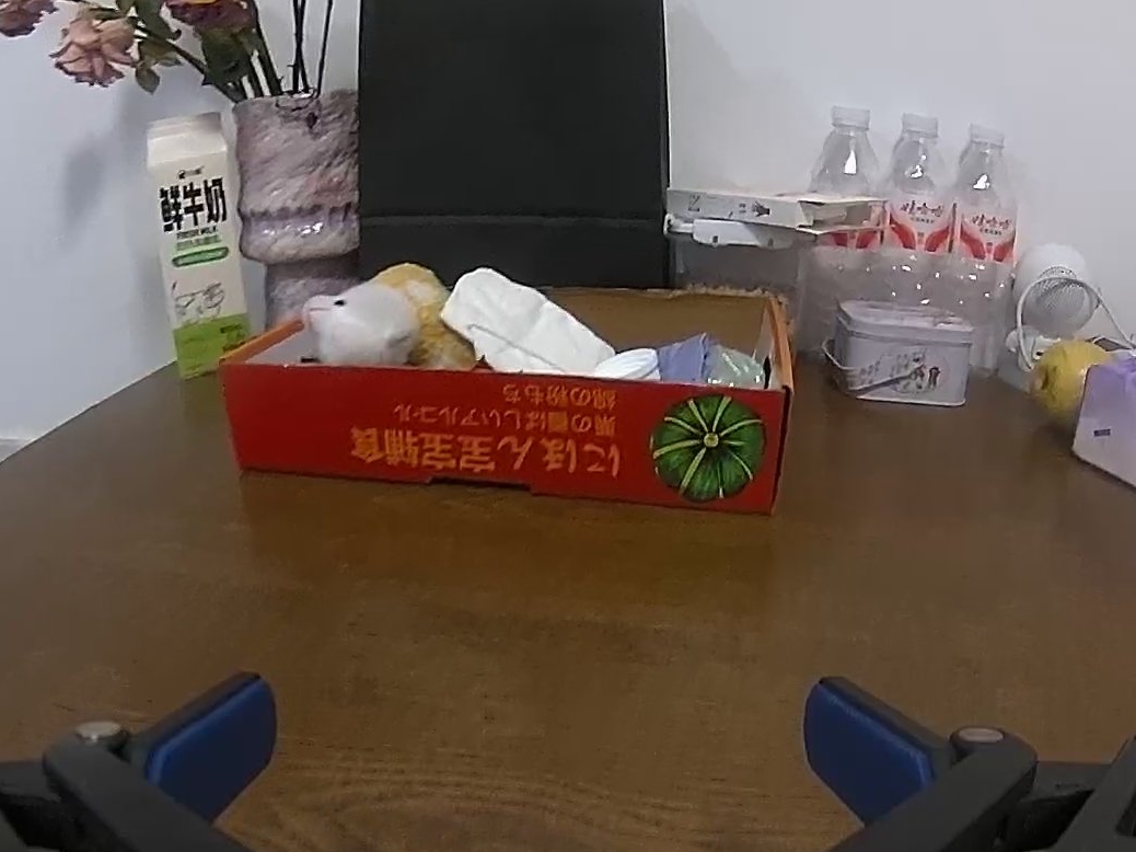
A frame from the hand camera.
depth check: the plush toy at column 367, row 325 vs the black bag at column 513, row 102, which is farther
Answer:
black bag
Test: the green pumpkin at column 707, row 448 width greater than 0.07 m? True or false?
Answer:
false
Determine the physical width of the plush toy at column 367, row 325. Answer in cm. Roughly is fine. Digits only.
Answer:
6
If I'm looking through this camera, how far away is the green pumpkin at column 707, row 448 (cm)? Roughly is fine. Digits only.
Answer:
41
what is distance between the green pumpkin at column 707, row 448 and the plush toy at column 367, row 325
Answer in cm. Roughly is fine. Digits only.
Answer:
20
